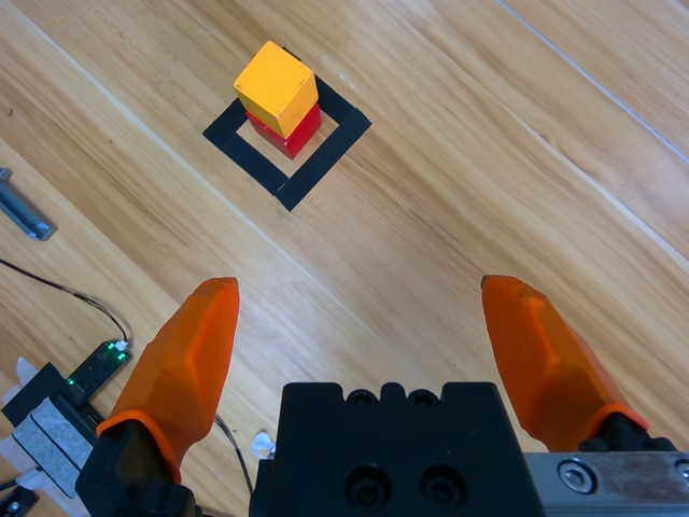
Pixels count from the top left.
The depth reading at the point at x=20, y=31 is 364mm.
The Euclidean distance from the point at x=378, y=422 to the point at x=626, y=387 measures 357mm.
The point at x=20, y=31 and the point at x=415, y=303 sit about 413mm from each other.
